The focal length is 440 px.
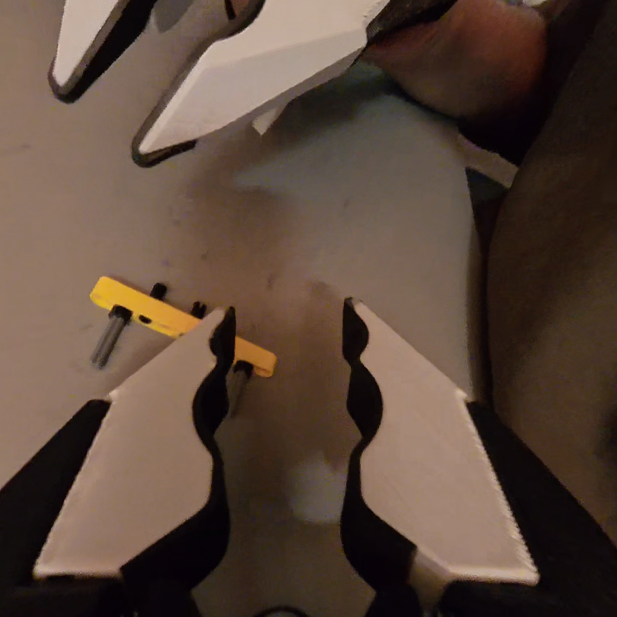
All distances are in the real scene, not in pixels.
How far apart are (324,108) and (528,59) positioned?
133mm

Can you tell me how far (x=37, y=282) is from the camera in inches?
5.78

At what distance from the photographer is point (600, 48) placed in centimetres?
23.9

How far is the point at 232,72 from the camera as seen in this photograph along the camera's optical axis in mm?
109

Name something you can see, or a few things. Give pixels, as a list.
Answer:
- small yellow bar (182, 323)

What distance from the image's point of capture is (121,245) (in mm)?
169

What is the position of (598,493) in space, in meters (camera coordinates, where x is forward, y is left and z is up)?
(0.179, -0.120, -0.078)

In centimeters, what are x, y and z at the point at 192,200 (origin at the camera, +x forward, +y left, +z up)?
(19.5, 5.1, 4.5)

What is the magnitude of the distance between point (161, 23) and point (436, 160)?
20.2 centimetres

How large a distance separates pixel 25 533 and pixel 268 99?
10.8 cm

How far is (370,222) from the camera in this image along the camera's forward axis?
0.246m

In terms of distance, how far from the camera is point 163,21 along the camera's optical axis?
0.495 ft

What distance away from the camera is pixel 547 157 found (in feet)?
0.835

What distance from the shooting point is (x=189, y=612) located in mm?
52
